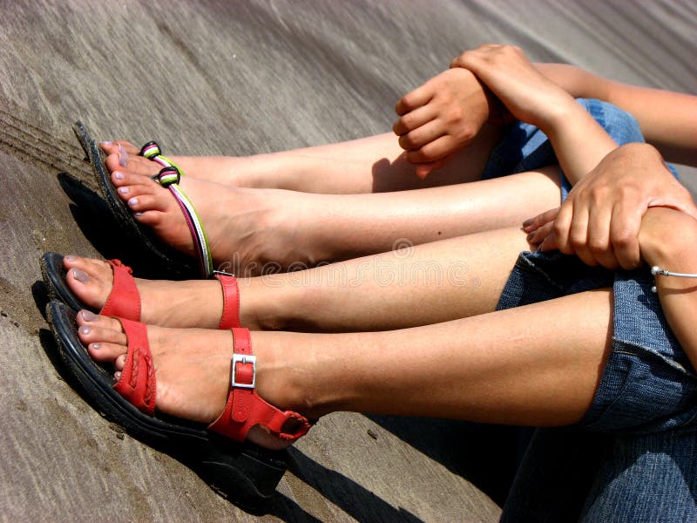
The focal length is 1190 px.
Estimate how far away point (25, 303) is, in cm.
96.2
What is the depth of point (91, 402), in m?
0.923
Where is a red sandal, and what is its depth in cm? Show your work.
Position in the image: (180, 434)
Edges: (47, 316), (285, 471)
Size in the image = √((285 - 47)² + (471 - 316)²) = 284 px
Physical size ≈ 22.0 cm
Depth = focal length × physical size / size in the image = 1190 × 22.0 / 284 = 92.2 cm
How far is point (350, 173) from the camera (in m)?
1.194
